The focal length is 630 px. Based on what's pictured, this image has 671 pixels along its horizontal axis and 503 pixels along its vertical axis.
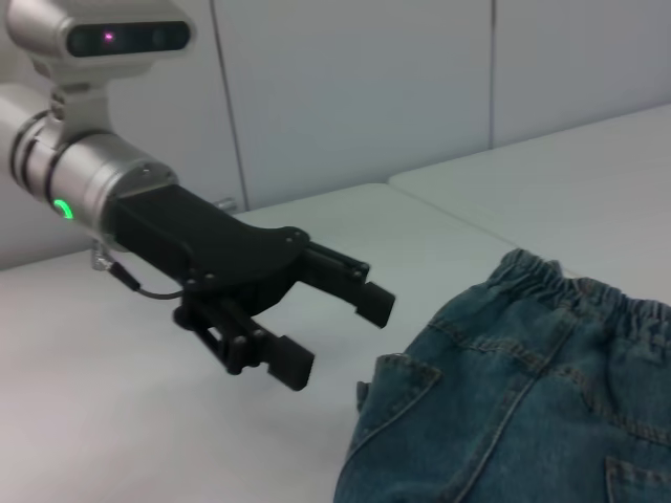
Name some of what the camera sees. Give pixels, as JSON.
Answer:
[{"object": "shorts", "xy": [524, 409]}]

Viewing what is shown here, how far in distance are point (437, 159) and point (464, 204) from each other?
0.195 meters

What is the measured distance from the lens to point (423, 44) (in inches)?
34.43

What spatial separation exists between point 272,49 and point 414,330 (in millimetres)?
442

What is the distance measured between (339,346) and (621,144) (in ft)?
2.040

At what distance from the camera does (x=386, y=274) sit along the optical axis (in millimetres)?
637

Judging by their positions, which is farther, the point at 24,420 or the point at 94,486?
the point at 24,420

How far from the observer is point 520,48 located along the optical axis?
3.071ft

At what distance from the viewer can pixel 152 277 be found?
684 mm

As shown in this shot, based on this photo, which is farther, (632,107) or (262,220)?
(632,107)

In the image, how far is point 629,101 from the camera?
1056mm

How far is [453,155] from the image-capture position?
965 mm

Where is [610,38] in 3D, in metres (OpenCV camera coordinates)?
(0.416, -0.334, 0.991)

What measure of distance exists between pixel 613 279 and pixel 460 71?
446 millimetres

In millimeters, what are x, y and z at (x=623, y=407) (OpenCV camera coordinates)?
(175, 95, 398)

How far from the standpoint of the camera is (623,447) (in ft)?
1.209

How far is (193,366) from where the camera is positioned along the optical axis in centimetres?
52.2

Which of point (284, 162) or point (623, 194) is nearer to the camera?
point (623, 194)
